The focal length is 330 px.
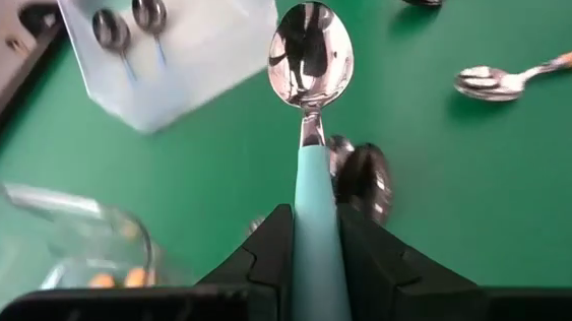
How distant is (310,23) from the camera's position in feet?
0.47

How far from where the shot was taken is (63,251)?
11.08 inches

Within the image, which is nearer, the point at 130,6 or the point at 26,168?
the point at 26,168

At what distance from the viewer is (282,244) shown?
0.247ft

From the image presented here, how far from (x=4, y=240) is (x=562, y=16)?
0.56 metres

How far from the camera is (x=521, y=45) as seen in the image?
0.985ft

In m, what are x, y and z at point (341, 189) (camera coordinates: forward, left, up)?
(0.245, -0.041, -0.021)

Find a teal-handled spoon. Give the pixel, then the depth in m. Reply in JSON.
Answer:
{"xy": [310, 54], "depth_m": 0.140}

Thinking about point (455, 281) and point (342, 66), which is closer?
point (455, 281)

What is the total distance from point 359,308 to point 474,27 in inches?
13.36

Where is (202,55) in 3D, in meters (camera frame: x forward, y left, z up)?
(0.294, 0.075, 0.094)

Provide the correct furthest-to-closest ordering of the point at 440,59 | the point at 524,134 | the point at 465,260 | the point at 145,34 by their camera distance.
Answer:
the point at 145,34, the point at 440,59, the point at 524,134, the point at 465,260

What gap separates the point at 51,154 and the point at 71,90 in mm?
90

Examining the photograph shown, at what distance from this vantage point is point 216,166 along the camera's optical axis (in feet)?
0.97

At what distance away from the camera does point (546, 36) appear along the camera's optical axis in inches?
11.82

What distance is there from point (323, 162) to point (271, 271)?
0.05 m

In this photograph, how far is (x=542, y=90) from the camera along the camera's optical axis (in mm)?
273

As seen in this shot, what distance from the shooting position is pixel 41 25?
453mm
